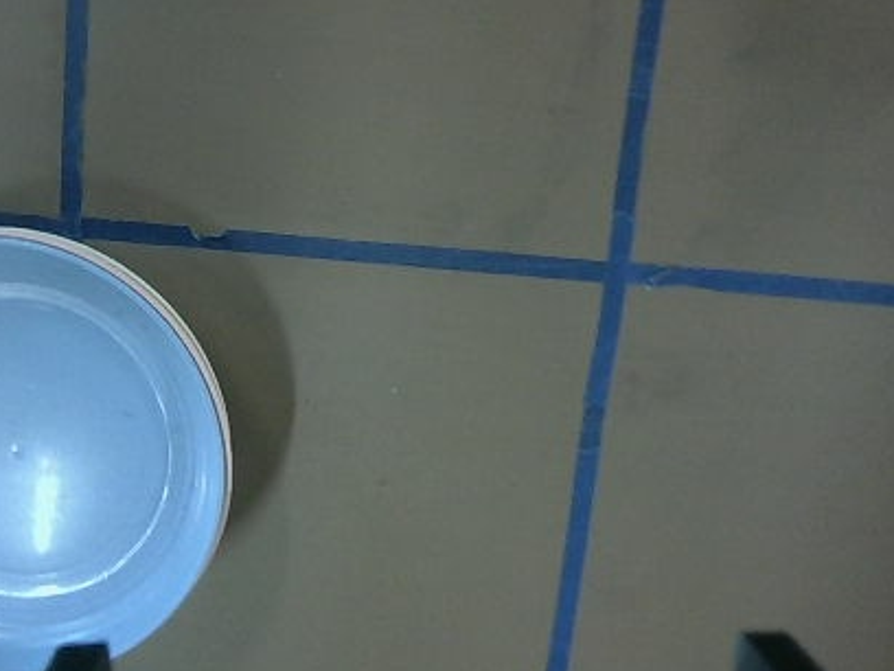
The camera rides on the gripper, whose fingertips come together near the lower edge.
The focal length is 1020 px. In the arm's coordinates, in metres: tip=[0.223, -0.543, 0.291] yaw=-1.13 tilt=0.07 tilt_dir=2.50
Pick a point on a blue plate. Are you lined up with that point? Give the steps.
Blue plate: pixel (3, 437)
Spot straight below the gripper: (413, 321)
Offset right in the image ≈ -0.194 m
Offset up in the image ≈ -0.053 m
Image right, in the arm's axes = (cos(yaw), sin(yaw)) = (cos(-1.13), sin(-1.13)) = (0.427, -0.904)
Image up, in the arm's axes = (-sin(yaw), cos(yaw)) = (0.904, 0.427)
Move = offset right * image right + offset up * image up = -0.194 * (0.427, -0.904) + (-0.053) * (0.904, 0.427) = (-0.131, 0.153) m
Target = tip + move = (0.223, -0.543) + (-0.131, 0.153) = (0.092, -0.390) m
Length of the move = sqrt((-0.131)^2 + 0.153^2) = 0.201 m
Lined up (within 0.02 m)? 0.201 >= 0.02, so no
